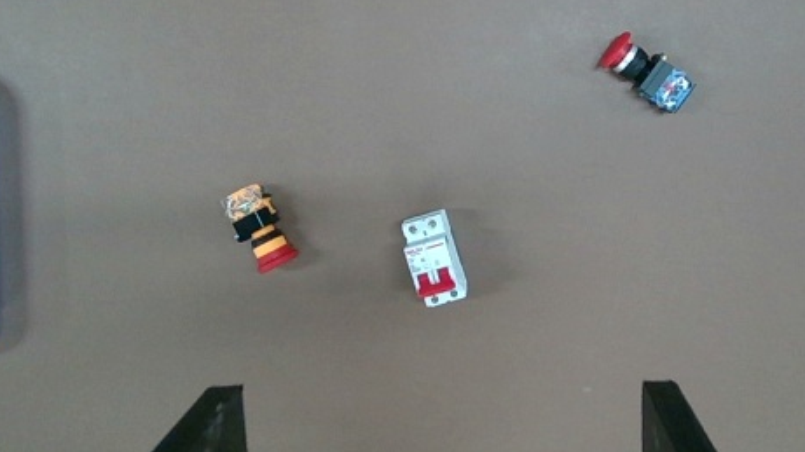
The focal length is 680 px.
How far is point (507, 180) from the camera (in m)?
0.621
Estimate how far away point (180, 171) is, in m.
0.624
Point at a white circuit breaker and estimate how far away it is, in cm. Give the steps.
Pixel: (432, 250)
Edge pixels: (420, 215), (446, 302)
Apparent size = √((446 - 420)² + (302 - 215)²) = 91 px
Physical size ≈ 7.7 cm
Distance from the camera = focal length · physical size / apparent size = 680 · 7.7 / 91 = 57.5 cm
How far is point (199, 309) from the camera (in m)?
0.633
